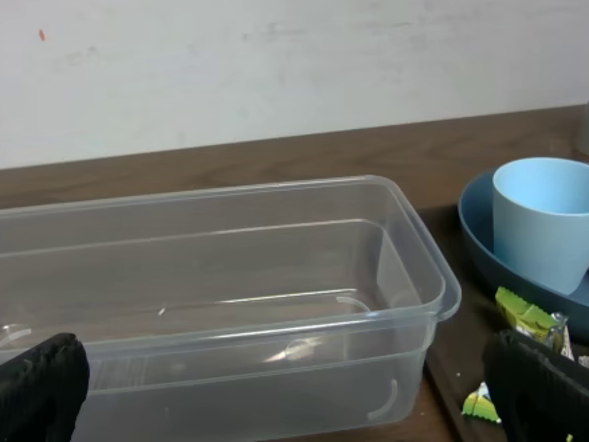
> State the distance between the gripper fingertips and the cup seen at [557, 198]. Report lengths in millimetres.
Approximately 309 millimeters
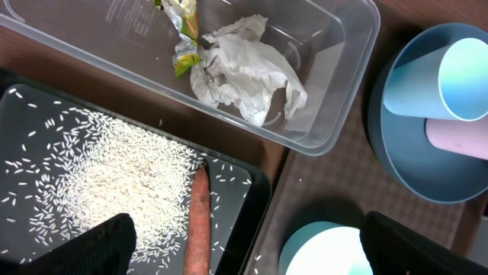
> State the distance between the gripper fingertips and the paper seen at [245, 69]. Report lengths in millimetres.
Approximately 151 millimeters
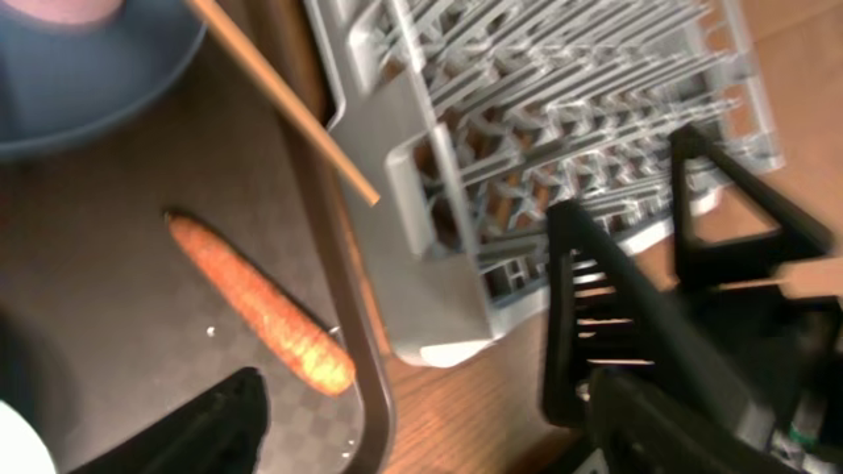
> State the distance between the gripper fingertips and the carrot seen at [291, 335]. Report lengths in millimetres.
Approximately 149 millimeters
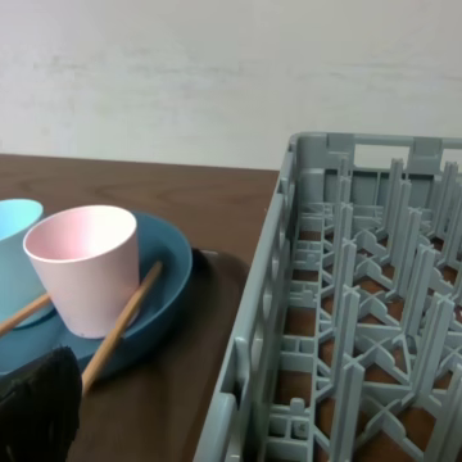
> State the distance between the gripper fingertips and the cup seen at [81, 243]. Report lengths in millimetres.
Approximately 275 millimeters
